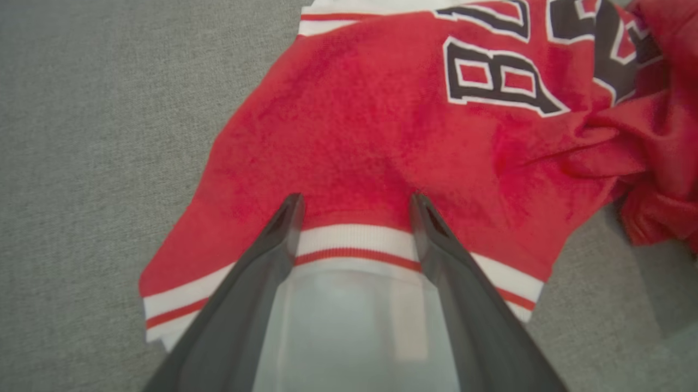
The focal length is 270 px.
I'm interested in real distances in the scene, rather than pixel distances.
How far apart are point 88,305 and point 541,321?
20.8cm

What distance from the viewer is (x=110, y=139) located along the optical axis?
13.6 cm

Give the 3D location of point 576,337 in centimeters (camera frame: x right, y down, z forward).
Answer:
(10.4, 6.9, 11.6)

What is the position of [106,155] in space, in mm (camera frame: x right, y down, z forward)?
(-127, -17, 136)

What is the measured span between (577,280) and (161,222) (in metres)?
0.20

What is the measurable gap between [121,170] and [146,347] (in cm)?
8.8

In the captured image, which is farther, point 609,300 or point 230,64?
point 230,64

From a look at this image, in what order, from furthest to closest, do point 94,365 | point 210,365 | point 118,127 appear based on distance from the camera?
point 118,127 > point 94,365 > point 210,365

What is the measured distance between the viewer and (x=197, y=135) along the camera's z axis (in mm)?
143

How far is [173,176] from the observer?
13.6 centimetres

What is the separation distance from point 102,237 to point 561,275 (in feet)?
0.73

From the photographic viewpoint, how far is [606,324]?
118 mm

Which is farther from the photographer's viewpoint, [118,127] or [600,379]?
[118,127]

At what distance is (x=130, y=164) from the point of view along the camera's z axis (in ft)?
0.45

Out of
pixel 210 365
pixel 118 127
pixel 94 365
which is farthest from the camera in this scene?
pixel 118 127

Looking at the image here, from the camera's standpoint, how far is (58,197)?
0.431ft

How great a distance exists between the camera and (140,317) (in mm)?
116

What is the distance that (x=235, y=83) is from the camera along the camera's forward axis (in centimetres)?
15.1

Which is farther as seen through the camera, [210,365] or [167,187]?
[167,187]

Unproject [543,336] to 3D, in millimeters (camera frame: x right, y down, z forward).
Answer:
(88, 67, 116)

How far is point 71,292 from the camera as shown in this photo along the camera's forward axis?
11.8cm

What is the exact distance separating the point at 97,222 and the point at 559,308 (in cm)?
22.6
